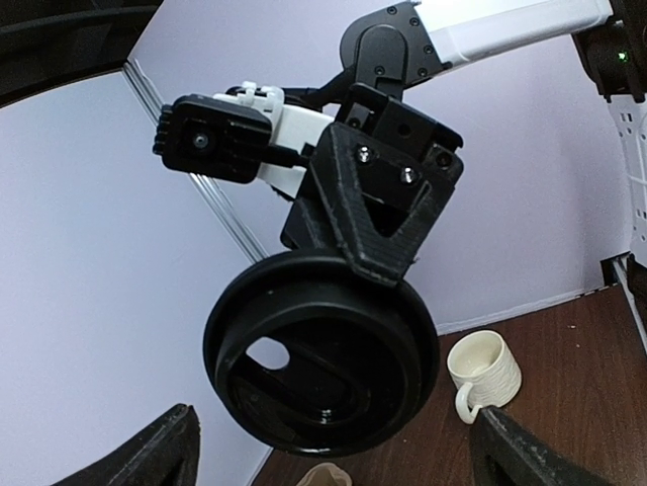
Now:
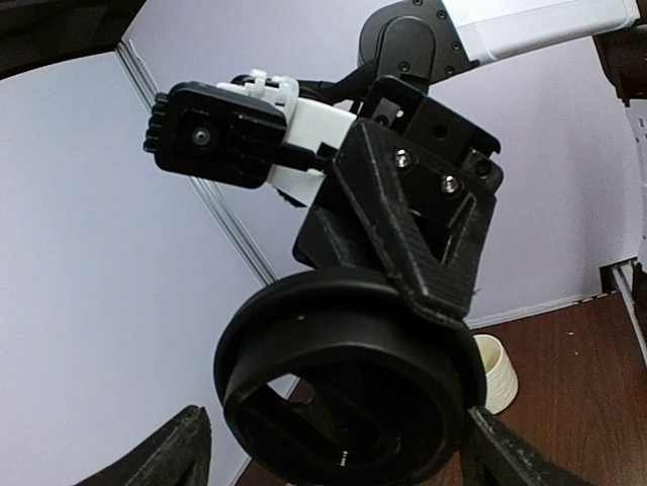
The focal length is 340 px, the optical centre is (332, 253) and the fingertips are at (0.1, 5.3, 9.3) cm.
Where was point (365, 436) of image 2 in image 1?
[338, 392]
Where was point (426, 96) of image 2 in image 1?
[391, 100]
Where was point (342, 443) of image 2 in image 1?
[320, 402]
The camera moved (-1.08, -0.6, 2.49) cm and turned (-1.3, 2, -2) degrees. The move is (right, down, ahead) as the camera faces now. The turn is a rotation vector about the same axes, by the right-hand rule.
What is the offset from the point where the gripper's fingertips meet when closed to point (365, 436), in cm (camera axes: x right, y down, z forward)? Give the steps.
In image 1: (338, 392)
Lens distortion: too large to triangulate
Depth by eye ≈ 8.9 cm
Right of the camera ≈ 0.9 cm
Down from the camera ≈ 5.3 cm
From the fingertips = (right, down, depth) − fingertips = (0.9, 5.3, 8.9) − (0.1, 5.3, 9.3) = (0.8, 0.0, -0.4) cm
Between the fingers? yes
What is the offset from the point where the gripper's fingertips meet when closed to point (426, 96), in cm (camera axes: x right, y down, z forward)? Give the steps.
In image 1: (391, 100)
Lens distortion: large, but it has little effect on this depth
Without the rotation = (391, 100) rotated by (1.3, -2, 2) degrees = (385, 94)
Disparity in x = 385 − 426 = -41 px
Pixels from centre = 385 − 332 = 53 px
Depth = (focal length × move right − pixels from centre × move ahead) ÷ disparity = (340 × (-1.08) − 53 × 2.49) ÷ (-41) = (-367.2 − 131.97) ÷ (-41) = -499.17 ÷ (-41) = 12.2 cm
Right of the camera ≈ 3.7 cm
Down from the camera ≈ -6.2 cm
From the fingertips = (right, down, depth) − fingertips = (3.7, -6.2, 12.2) − (0.1, 5.3, 9.3) = (3.6, -11.5, 2.9) cm
Between the fingers? no
